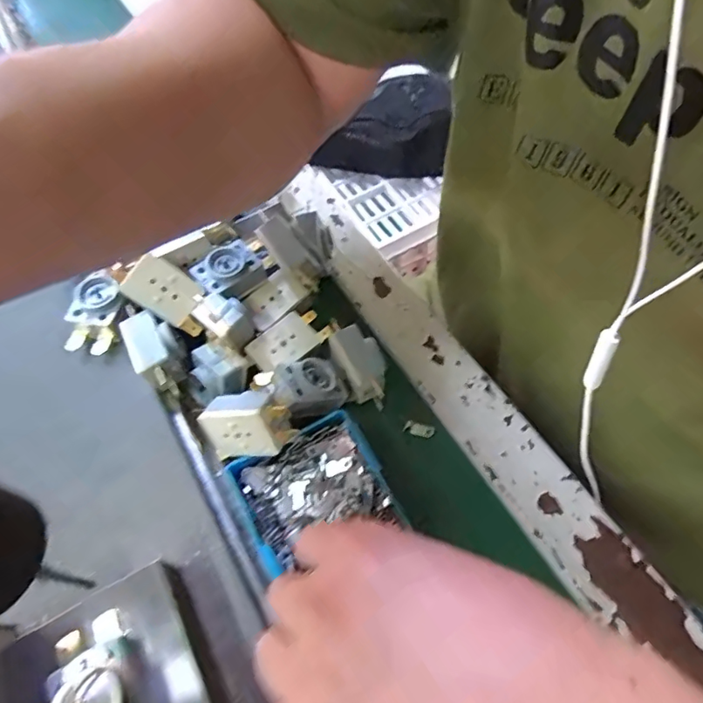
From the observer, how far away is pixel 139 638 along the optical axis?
0.200m

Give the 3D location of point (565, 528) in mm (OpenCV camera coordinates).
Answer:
(109, 90, 260)

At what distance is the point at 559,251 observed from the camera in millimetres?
255

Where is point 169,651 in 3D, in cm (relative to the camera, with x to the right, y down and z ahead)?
(-7.0, 11.6, 19.7)

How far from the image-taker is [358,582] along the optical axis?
166mm

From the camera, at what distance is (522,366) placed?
30.3 centimetres

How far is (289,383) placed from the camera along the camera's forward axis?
277 millimetres

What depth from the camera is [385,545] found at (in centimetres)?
17.7

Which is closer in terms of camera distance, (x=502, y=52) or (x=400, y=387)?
(x=502, y=52)

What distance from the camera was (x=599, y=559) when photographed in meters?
0.254

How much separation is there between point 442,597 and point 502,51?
22.7 centimetres

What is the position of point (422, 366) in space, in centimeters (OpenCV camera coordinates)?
(4.3, 0.9, 31.1)

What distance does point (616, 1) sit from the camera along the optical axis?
18.4 centimetres

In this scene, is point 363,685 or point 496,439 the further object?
point 496,439

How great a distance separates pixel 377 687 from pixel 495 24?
0.255m

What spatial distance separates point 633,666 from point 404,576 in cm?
6.5

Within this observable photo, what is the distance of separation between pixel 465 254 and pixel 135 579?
256 mm

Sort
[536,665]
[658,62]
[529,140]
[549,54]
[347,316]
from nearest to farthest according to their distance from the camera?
[536,665], [658,62], [549,54], [529,140], [347,316]

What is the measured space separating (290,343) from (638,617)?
223 mm

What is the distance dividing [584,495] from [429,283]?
0.249 metres

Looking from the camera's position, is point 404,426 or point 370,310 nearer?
point 404,426

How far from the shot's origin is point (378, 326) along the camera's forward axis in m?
0.326

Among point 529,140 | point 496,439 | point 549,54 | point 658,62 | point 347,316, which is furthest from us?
point 347,316
